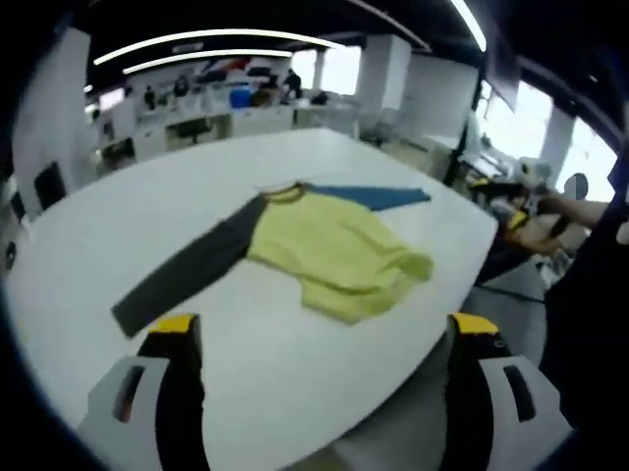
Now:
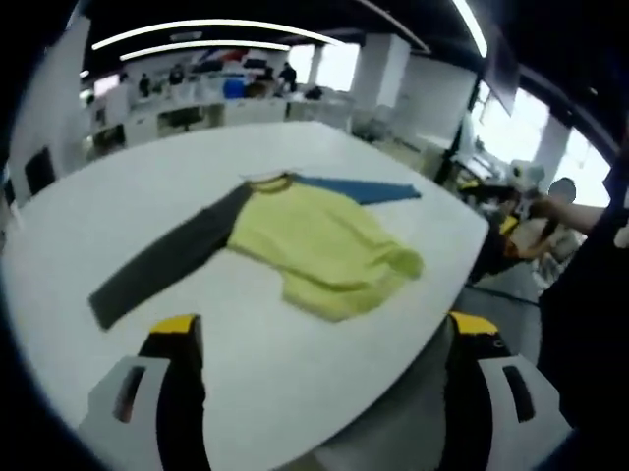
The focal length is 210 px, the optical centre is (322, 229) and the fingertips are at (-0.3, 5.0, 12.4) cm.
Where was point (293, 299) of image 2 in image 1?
[313, 305]
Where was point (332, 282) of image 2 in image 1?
[346, 286]
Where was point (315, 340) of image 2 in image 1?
[330, 343]
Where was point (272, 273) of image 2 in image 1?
[291, 281]
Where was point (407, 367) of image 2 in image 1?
[417, 366]
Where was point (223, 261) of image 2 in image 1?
[242, 271]
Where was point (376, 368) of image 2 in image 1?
[389, 367]
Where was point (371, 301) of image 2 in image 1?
[383, 304]
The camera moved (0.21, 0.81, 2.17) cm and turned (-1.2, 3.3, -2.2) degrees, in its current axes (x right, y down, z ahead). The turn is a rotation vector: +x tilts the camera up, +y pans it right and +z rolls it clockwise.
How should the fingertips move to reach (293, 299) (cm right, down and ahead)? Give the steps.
In image 1: (313, 305)
Lens distortion: small
Without the rotation = (313, 305) rotated by (1.2, -3.3, 2.2) degrees = (298, 300)
Parallax in x = 298 − 293 = 5 px, too small to triangulate
Estimated depth ≈ 29.7 cm
Right of the camera ≈ -4.3 cm
Down from the camera ≈ 10.4 cm
From the fingertips = (right, down, depth) − fingertips = (-4.3, 10.4, 29.7) − (-0.3, 5.0, 12.4) = (-4.0, 5.4, 17.3) cm
If I closed now, would that point be between the fingertips? no
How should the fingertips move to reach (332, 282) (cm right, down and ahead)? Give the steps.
In image 1: (346, 286)
Lens distortion: small
Without the rotation = (346, 286) rotated by (1.2, -3.3, 2.2) degrees = (332, 282)
Parallax in x = 332 − 332 = 0 px, too small to triangulate
Estimated depth ≈ 33.5 cm
Right of the camera ≈ 1.6 cm
Down from the camera ≈ 8.7 cm
From the fingertips = (right, down, depth) − fingertips = (1.6, 8.7, 33.5) − (-0.3, 5.0, 12.4) = (1.9, 3.7, 21.1) cm
If I closed now, would that point be between the fingertips? no
